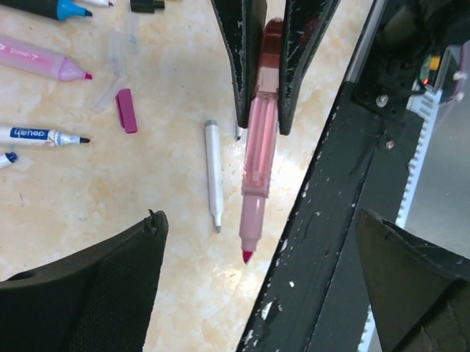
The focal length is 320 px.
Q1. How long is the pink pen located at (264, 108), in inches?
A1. roughly 4.4 in

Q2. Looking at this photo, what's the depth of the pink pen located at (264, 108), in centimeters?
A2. roughly 14.4 cm

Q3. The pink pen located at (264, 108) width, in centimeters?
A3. roughly 1.3 cm

